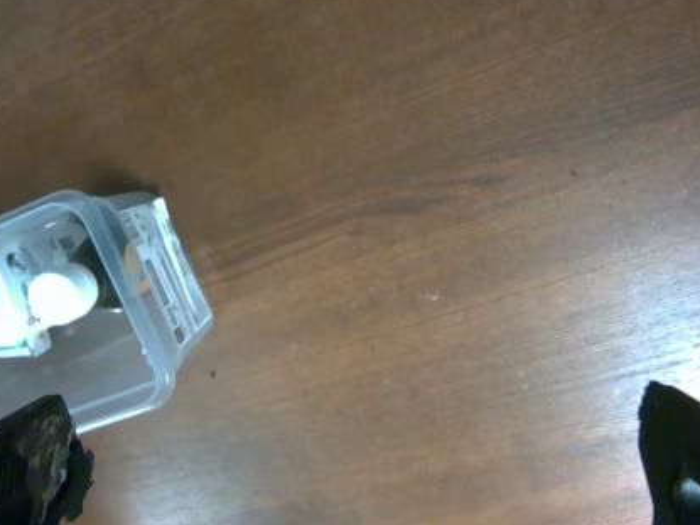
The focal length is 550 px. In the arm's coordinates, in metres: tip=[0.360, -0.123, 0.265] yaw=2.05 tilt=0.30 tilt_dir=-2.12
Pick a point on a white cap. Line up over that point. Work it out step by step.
White cap: at (63, 291)
Going straight down, the gripper lands at: (401, 204)
Gap right in the image ≈ -0.171 m
Gap up in the image ≈ -0.035 m
Image right, in the arm's axes = (cos(yaw), sin(yaw)) = (cos(2.05), sin(2.05)) = (-0.461, 0.887)
Image up, in the arm's axes = (-sin(yaw), cos(yaw)) = (-0.887, -0.461)
Move = gap right * image right + gap up * image up = -0.171 * (-0.461, 0.887) + (-0.035) * (-0.887, -0.461) = (0.110, -0.136) m
Goal = tip + move = (0.360, -0.123) + (0.110, -0.136) = (0.470, -0.259) m
Distance to move = sqrt(0.110^2 + (-0.136)^2) = 0.175 m
Lined up to begin with (within 0.02 m)? 0.175 >= 0.02, so no
